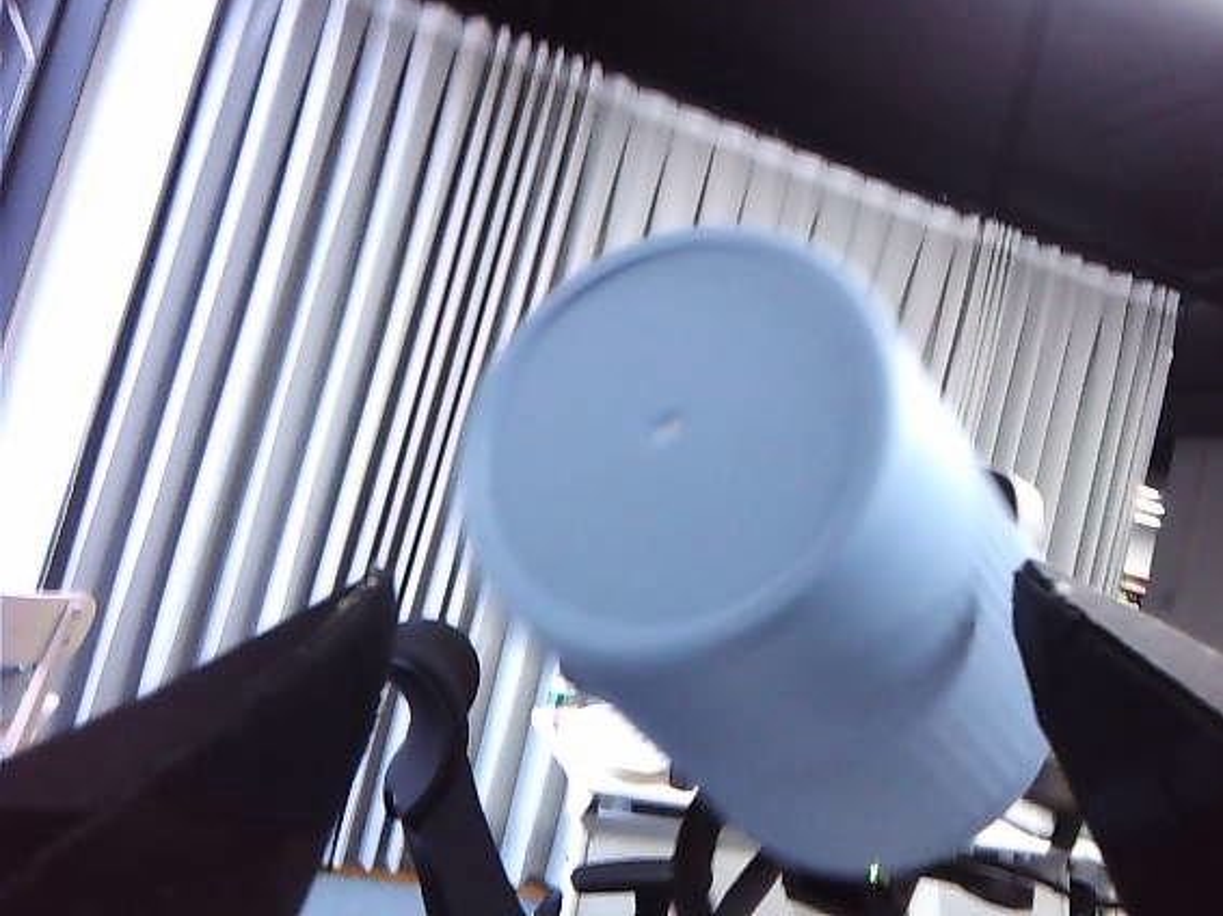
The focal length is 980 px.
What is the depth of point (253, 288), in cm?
295.1
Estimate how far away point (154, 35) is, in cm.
268.6
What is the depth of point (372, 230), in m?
3.064
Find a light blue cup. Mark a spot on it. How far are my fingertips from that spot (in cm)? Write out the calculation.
Where the fingertips would meet: pixel (707, 596), depth ≈ 13.3 cm
Light blue cup: pixel (735, 547), depth ≈ 11.3 cm
Forward = object depth - fingertip depth = 11.3 - 13.3 = -2.0 cm
Right of the fingertips ≈ 0.3 cm
Down from the fingertips ≈ -1.0 cm
Total distance = sqrt(forward^2 + right^2 + down^2) = sqrt((-2.0)^2 + 0.3^2 + (-1.0)^2) = 2.3 cm
